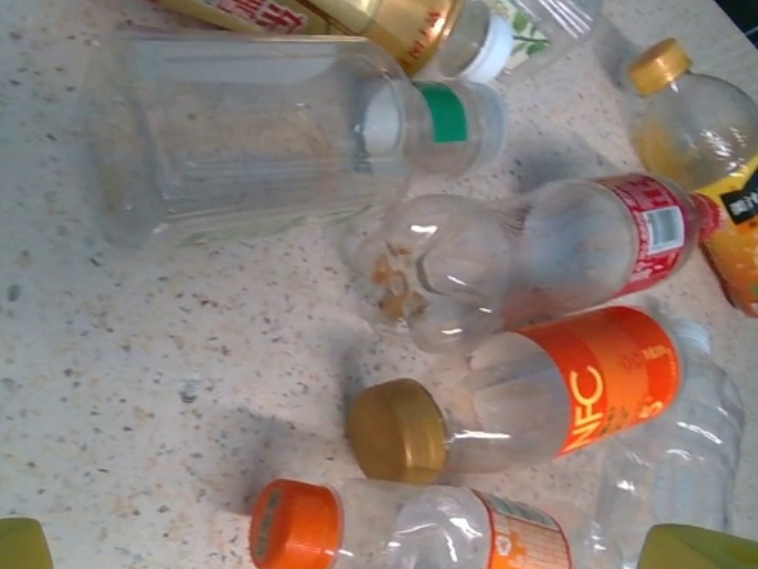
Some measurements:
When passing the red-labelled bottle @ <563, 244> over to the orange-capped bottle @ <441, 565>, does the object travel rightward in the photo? no
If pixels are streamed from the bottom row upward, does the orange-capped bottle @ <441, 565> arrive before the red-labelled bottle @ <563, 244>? yes
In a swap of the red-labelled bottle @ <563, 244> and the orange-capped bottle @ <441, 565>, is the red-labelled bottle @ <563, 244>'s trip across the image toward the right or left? left
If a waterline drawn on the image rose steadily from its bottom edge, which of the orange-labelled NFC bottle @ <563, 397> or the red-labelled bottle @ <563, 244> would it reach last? the red-labelled bottle
